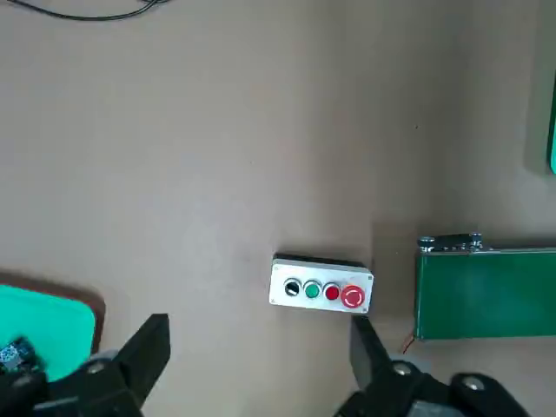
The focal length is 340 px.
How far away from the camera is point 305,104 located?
1.919 ft

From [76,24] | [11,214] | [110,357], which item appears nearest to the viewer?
[110,357]

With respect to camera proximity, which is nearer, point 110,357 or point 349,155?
point 110,357

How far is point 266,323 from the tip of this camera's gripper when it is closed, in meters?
0.512

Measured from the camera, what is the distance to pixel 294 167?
0.601 m

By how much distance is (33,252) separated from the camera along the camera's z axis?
0.616m

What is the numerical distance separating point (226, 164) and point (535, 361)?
2.344 ft

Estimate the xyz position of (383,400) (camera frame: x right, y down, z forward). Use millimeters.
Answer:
(25, 46, 82)

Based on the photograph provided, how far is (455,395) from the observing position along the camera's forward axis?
9.1 cm

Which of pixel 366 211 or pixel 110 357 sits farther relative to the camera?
pixel 366 211

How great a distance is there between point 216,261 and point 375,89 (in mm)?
417

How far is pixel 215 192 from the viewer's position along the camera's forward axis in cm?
60.5

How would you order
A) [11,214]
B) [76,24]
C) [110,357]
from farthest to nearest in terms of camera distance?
[11,214], [76,24], [110,357]

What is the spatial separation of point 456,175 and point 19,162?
30.77 inches

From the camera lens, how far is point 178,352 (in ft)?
2.129

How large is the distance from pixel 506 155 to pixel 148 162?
0.641 metres

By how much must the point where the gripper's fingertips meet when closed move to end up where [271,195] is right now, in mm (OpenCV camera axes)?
(-6, -83, 451)

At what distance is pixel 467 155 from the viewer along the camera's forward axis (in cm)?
60.1

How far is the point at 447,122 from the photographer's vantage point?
23.33 inches

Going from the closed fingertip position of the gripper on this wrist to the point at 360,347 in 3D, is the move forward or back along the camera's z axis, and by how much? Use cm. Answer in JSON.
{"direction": "back", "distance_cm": 3.7}

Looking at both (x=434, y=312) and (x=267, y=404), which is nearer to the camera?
(x=434, y=312)

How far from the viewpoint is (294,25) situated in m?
0.566

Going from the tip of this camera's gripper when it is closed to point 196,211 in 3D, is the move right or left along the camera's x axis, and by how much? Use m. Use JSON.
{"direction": "left", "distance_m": 0.141}

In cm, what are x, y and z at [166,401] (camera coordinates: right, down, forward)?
(-22.5, 37.5, 66.4)

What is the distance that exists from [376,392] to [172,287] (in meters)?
0.596

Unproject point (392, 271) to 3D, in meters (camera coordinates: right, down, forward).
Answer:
(0.211, 0.109, 0.630)

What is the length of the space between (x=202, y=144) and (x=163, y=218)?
0.151 m
